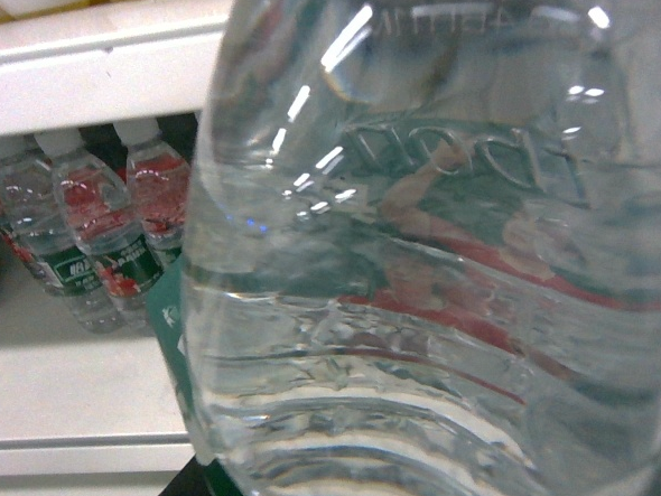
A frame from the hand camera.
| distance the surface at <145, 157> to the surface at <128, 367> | 8.6 in. |
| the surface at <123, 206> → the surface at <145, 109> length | 9.2 in. |
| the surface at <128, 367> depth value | 17.7 in. |
